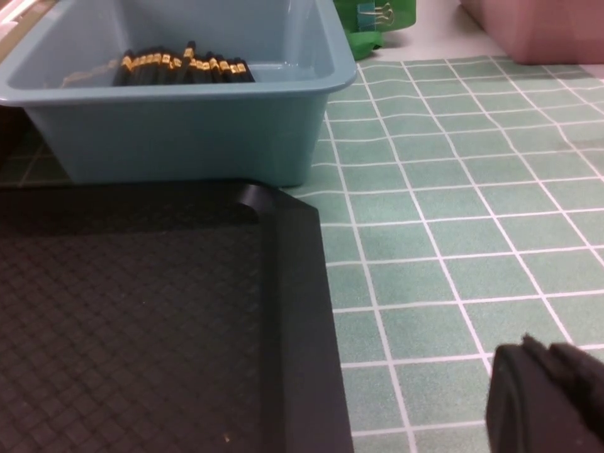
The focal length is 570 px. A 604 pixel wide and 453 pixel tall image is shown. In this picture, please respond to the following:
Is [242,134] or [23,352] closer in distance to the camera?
[23,352]

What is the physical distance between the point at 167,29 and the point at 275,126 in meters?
0.311

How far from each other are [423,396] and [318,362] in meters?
0.063

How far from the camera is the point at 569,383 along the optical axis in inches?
3.63

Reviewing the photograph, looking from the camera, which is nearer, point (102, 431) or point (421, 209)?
point (102, 431)

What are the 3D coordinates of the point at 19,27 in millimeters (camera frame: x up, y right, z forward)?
(157, -223, 467)

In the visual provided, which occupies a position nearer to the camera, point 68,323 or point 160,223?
point 68,323

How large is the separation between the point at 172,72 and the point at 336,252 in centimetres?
30.3

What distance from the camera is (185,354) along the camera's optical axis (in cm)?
29.7

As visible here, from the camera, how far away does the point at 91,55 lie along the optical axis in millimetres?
547

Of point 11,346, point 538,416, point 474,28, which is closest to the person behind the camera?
point 538,416

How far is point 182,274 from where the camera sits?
35.2 cm

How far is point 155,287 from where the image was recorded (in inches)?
13.42

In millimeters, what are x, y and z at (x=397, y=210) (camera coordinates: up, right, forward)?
(12, 69, 411)

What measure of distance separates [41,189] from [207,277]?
0.483 ft

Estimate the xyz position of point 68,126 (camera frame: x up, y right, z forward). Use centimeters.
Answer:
(6.4, -14.9, 37.4)

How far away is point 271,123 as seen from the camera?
1.252 ft

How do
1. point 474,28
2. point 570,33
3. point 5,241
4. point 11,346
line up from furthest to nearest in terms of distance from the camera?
point 474,28, point 570,33, point 5,241, point 11,346

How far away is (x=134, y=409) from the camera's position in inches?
10.62

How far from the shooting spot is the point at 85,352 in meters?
0.301

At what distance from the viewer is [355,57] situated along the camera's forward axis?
0.657m

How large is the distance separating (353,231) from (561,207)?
0.507 ft

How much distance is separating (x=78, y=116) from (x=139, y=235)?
0.084 m
